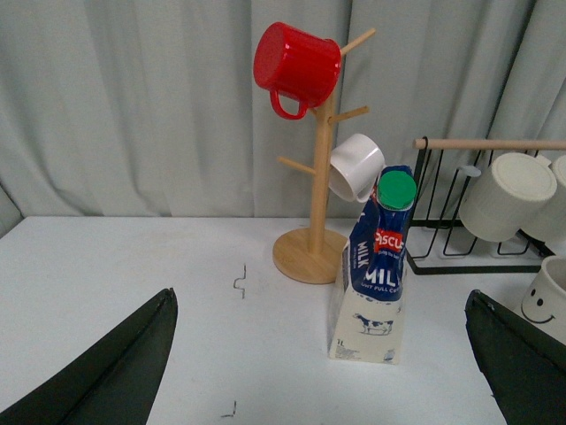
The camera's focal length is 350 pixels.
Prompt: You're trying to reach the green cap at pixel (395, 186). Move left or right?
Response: right

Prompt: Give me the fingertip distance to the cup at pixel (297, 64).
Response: approx. 288 millimeters

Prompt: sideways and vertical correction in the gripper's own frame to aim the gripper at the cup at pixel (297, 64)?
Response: right by 6 millimeters; up by 28 millimeters

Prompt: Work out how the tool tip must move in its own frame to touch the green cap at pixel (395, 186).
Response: right by 79 millimeters; down by 47 millimeters; forward by 173 millimeters

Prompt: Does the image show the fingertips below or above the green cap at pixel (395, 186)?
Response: below

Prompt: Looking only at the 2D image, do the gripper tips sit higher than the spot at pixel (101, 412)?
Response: yes

